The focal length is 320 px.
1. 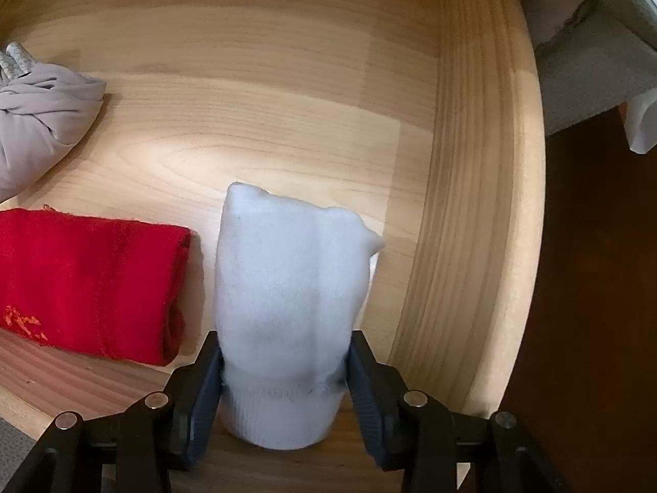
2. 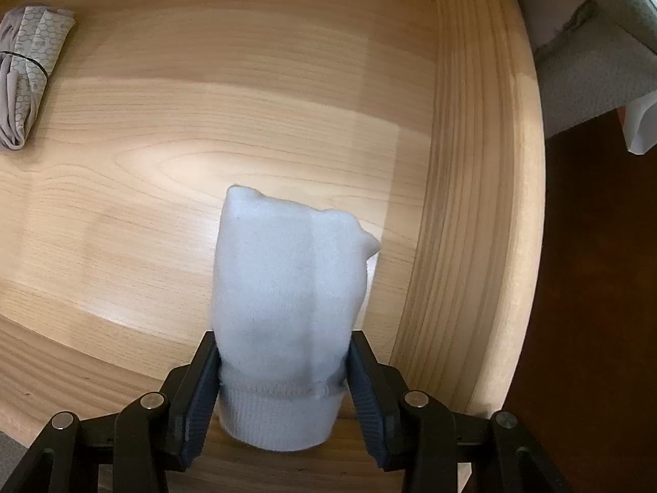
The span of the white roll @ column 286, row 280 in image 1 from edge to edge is 4.6 centimetres.
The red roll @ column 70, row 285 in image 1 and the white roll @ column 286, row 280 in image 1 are 9.2 centimetres apart.
